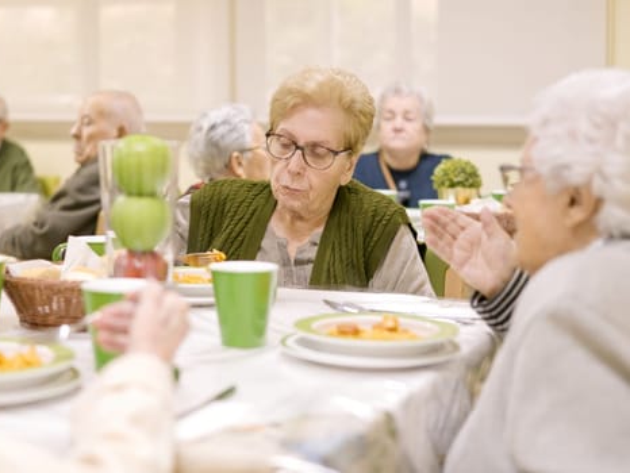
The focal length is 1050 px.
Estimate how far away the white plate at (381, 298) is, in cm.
203.5
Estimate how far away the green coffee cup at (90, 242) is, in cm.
191.1
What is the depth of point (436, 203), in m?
3.84
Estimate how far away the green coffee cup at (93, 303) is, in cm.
140.3
